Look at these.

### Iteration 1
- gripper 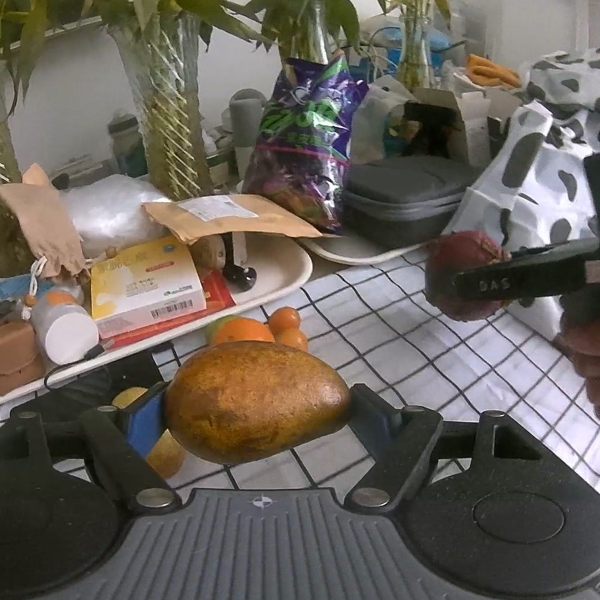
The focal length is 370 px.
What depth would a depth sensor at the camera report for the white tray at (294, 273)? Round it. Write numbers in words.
Fifteen inches
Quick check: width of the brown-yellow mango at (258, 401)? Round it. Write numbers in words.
Two inches
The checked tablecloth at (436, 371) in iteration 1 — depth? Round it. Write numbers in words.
Eleven inches

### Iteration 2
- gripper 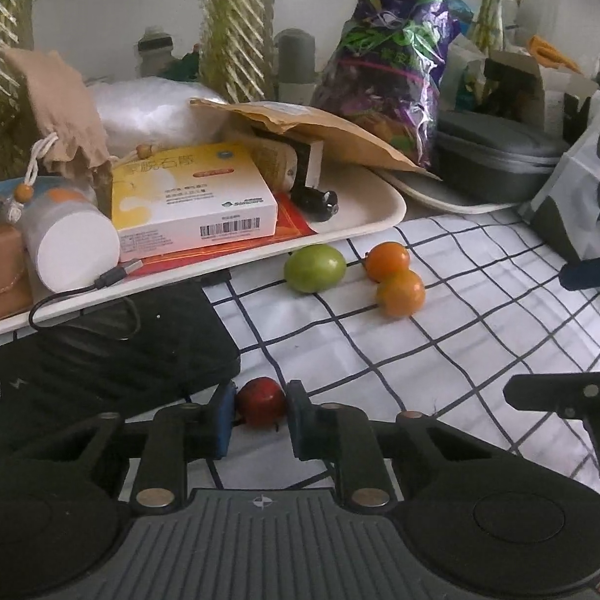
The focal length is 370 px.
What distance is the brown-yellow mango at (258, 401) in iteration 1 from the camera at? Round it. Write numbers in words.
Five inches
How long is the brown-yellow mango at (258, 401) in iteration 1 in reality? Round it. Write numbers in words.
Three inches
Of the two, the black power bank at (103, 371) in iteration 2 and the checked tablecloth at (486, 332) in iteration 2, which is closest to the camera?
The black power bank
